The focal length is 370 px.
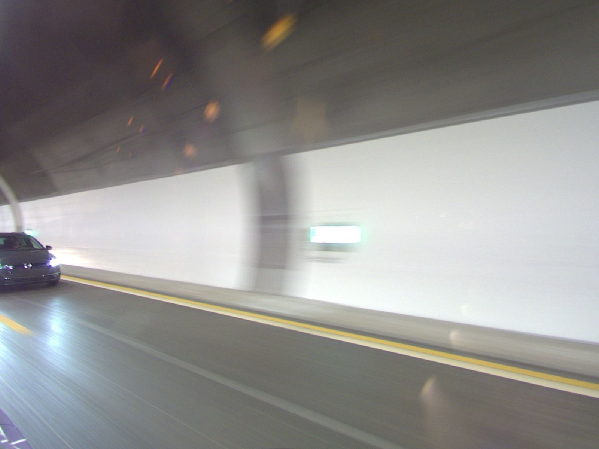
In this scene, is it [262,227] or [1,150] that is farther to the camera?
[1,150]

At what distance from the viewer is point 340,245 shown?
7.43 m

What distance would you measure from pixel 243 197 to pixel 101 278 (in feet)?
16.7

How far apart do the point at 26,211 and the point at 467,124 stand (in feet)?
73.9

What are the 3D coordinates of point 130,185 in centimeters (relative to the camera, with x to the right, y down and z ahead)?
(-571, -129, 1237)

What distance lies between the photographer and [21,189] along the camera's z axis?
19.0 meters

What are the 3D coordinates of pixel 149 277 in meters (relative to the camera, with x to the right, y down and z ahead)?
(-4.52, 1.56, 11.12)

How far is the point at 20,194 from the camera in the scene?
19522 mm

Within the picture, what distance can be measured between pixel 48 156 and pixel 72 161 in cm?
191

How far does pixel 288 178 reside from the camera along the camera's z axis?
812cm

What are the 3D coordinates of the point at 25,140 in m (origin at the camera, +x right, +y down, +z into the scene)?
(-11.38, -3.41, 15.03)

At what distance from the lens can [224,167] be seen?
9.32 m

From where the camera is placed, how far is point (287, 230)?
835 cm

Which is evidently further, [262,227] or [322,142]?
[262,227]

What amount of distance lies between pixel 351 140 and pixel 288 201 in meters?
2.04

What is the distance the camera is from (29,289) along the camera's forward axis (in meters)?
9.13

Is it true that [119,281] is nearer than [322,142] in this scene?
No

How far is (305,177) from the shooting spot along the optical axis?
312 inches

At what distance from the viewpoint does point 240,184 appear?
9141 mm

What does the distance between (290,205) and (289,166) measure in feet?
2.73

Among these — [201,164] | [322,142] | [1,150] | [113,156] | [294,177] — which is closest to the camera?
[322,142]

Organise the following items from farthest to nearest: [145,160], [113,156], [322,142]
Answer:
[113,156], [145,160], [322,142]

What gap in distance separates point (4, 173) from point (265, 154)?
1826 cm
